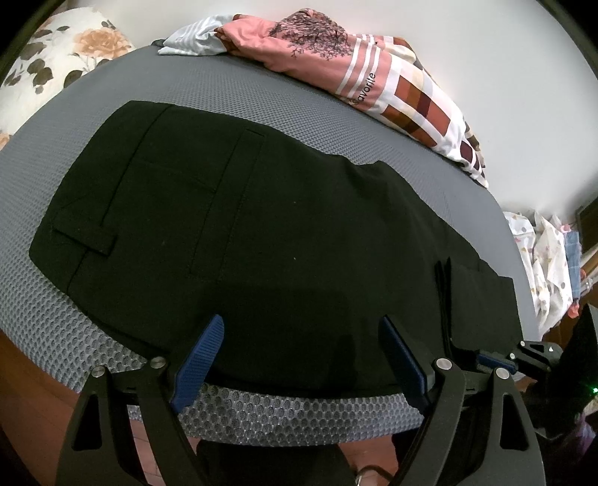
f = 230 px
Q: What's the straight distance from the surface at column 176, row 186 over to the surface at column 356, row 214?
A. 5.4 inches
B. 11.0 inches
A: A
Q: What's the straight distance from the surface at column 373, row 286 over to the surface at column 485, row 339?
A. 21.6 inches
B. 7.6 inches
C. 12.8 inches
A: B
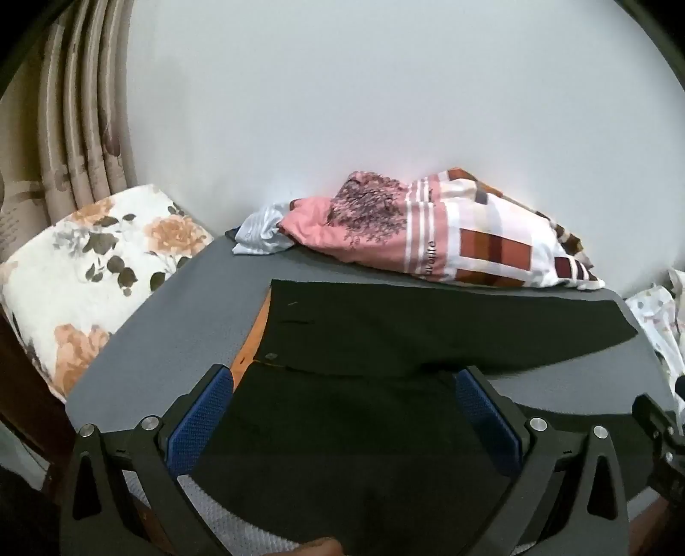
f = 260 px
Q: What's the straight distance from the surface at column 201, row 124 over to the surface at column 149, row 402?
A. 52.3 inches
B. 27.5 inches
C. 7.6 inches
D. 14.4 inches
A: B
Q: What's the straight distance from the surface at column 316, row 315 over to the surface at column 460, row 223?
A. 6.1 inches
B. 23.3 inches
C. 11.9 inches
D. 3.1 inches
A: C
